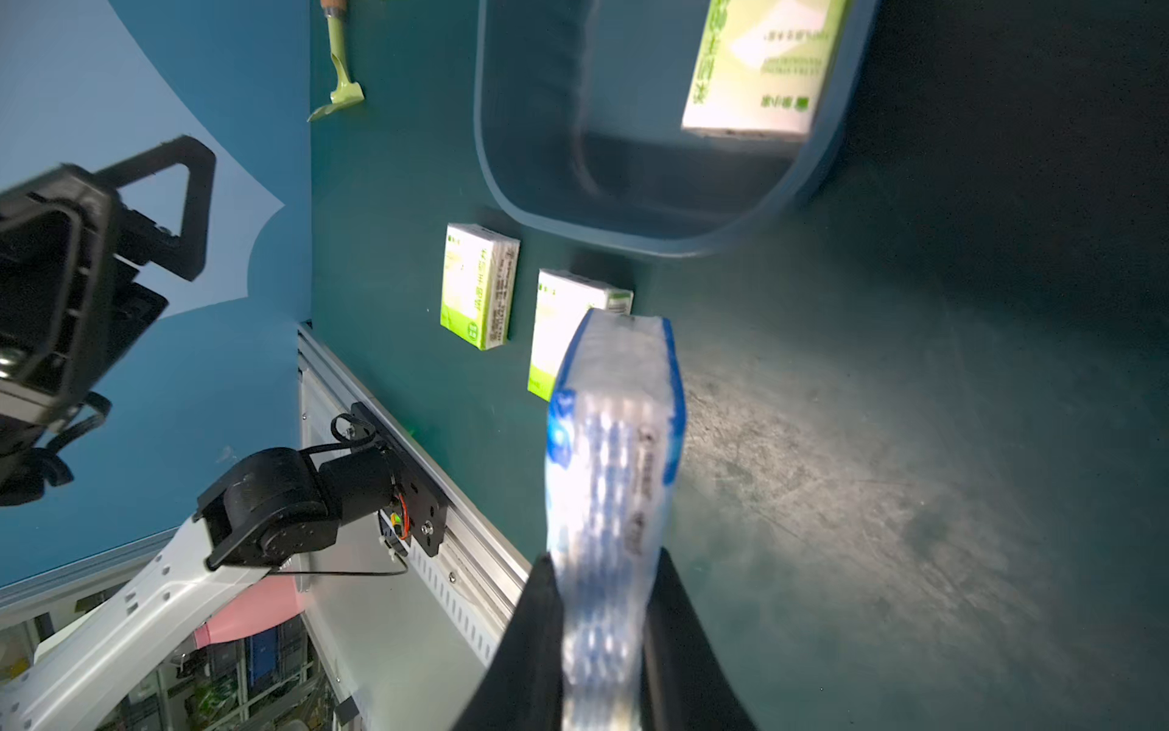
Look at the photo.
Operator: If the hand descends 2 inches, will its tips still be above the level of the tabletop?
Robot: yep
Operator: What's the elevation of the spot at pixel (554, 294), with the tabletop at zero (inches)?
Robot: 1.1
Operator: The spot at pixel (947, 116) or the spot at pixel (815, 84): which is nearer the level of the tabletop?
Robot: spot at pixel (947, 116)
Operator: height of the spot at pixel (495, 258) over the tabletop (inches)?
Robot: 0.8
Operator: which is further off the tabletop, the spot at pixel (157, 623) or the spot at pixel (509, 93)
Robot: spot at pixel (157, 623)
